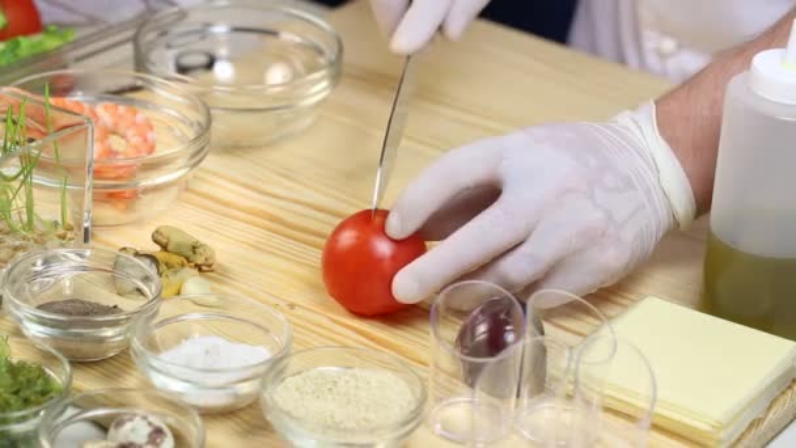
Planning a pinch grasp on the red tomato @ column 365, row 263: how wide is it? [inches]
about 2.5in
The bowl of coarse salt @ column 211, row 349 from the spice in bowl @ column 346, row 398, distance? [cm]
about 8.8cm
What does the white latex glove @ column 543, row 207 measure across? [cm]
about 10.1cm
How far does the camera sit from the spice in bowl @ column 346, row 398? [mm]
about 1066mm
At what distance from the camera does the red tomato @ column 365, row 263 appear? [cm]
about 116.9cm
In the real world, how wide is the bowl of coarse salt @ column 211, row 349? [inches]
about 3.6in
